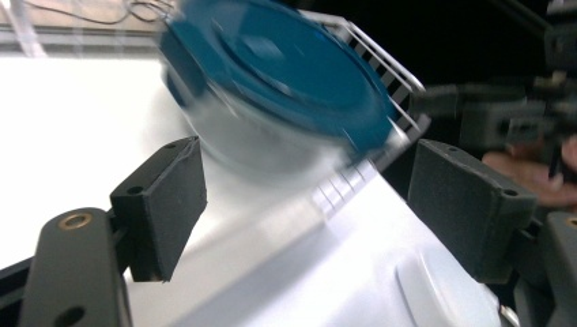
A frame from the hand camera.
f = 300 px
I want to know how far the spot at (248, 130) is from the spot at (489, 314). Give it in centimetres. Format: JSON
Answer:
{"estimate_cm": 46.8}
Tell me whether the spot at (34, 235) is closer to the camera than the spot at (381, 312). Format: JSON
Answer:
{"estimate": true}
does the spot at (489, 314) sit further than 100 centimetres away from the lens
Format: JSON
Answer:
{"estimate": false}
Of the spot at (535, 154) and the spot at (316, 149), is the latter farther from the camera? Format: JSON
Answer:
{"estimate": false}
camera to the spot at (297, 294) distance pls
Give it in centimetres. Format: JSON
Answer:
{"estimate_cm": 38.2}
